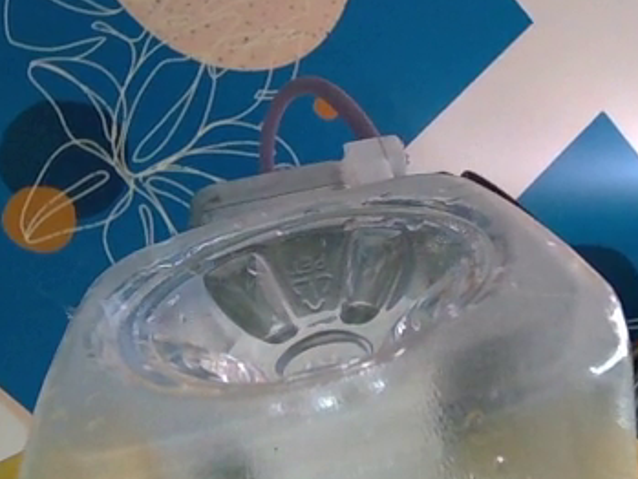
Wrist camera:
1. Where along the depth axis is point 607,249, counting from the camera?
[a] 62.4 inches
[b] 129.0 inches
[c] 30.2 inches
c
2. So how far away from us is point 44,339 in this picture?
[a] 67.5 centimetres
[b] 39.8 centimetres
a
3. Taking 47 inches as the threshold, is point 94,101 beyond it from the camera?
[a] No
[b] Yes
a
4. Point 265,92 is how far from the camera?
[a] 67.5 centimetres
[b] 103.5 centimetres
a
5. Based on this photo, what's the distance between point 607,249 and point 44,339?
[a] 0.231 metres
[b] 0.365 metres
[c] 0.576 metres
c
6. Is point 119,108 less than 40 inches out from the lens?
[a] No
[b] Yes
b
